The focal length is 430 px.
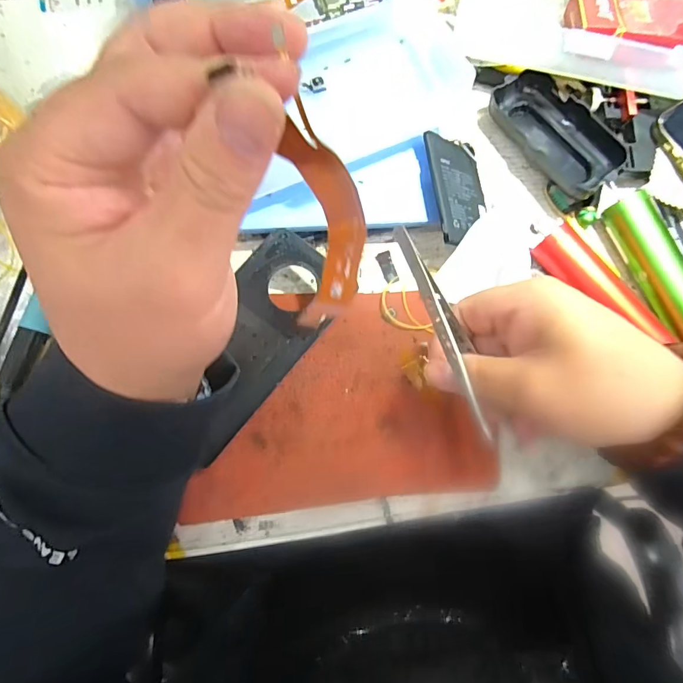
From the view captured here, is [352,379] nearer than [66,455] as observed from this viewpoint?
No

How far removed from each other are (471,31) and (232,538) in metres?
0.429

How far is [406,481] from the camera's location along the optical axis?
277 millimetres

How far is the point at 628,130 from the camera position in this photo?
347mm

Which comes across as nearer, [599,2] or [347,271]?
[347,271]

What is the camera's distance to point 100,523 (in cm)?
19.5

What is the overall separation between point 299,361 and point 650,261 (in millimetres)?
270

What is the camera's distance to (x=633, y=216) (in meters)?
0.319

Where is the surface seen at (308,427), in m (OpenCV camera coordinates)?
(-0.021, 0.057, 0.284)

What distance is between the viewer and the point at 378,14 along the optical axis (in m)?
0.324

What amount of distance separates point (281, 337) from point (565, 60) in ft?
1.033

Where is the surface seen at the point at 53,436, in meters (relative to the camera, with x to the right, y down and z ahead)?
(-0.120, 0.040, 0.187)

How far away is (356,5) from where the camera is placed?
1.049 ft

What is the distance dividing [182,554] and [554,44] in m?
0.476

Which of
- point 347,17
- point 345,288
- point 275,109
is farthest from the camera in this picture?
point 347,17

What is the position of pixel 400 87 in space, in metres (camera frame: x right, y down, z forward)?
(0.047, -0.200, 0.347)

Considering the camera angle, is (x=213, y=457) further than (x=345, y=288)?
Yes

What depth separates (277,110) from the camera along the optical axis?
0.389 feet

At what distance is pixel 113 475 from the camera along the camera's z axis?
0.652 feet

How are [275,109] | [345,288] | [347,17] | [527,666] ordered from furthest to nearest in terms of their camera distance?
[347,17], [527,666], [345,288], [275,109]

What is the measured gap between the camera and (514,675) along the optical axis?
240 millimetres

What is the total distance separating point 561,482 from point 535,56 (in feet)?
1.097

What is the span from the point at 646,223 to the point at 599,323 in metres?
0.170
